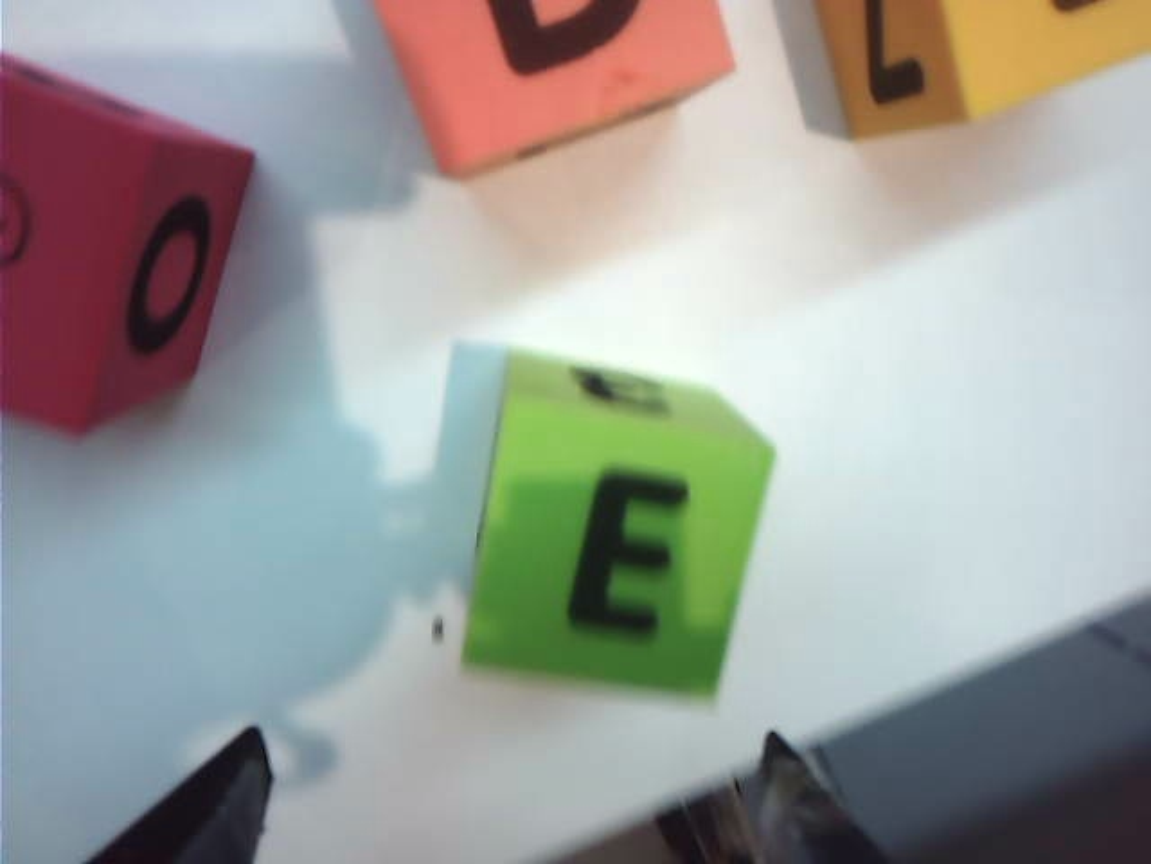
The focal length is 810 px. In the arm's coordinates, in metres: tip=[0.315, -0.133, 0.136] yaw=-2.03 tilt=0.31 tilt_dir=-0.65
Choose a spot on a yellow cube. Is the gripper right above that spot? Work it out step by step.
Yellow cube: pixel (918, 62)
Where the gripper would land: (521, 586)
Error right in the image ≈ 0.067 m
Error up in the image ≈ 0.094 m
Image right, in the arm's axes = (cos(yaw), sin(yaw)) = (cos(-2.03), sin(-2.03)) = (-0.443, -0.896)
Image up, in the arm's axes = (-sin(yaw), cos(yaw)) = (0.896, -0.443)
Move = error right × image right + error up × image up = 0.067 × (-0.443, -0.896) + 0.094 × (0.896, -0.443) = (0.055, -0.102) m
Goal = tip + move = (0.315, -0.133) + (0.055, -0.102) = (0.370, -0.235) m
Distance to move = √(0.055² + (-0.102)²) = 0.116 m
Lined up (within 0.02 m)? 0.116 ≥ 0.02, so no
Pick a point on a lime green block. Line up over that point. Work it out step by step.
Lime green block: pixel (630, 481)
Where the gripper would land: (521, 586)
Error right in the image ≈ 0.019 m
Error up in the image ≈ 0.020 m
Image right, in the arm's axes = (cos(yaw), sin(yaw)) = (cos(-2.03), sin(-2.03)) = (-0.443, -0.896)
Image up, in the arm's axes = (-sin(yaw), cos(yaw)) = (0.896, -0.443)
Move = error right × image right + error up × image up = 0.019 × (-0.443, -0.896) + 0.020 × (0.896, -0.443) = (0.010, -0.026) m
Goal = tip + move = (0.315, -0.133) + (0.010, -0.026) = (0.325, -0.159) m
Distance to move = √(0.010² + (-0.026)²) = 0.028 m
Lined up to begin with (within 0.02 m)? 0.028 ≥ 0.02, so no
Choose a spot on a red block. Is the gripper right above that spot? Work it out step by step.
Red block: pixel (121, 198)
Where the gripper would land: (521, 586)
Error right in the image ≈ -0.061 m
Error up in the image ≈ 0.066 m
Image right, in the arm's axes = (cos(yaw), sin(yaw)) = (cos(-2.03), sin(-2.03)) = (-0.443, -0.896)
Image up, in the arm's axes = (-sin(yaw), cos(yaw)) = (0.896, -0.443)
Move = error right × image right + error up × image up = -0.061 × (-0.443, -0.896) + 0.066 × (0.896, -0.443) = (0.086, 0.025) m
Goal = tip + move = (0.315, -0.133) + (0.086, 0.025) = (0.401, -0.108) m
Distance to move = √(0.086² + 0.025²) = 0.090 m
Lined up (within 0.02 m)? 0.090 ≥ 0.02, so no
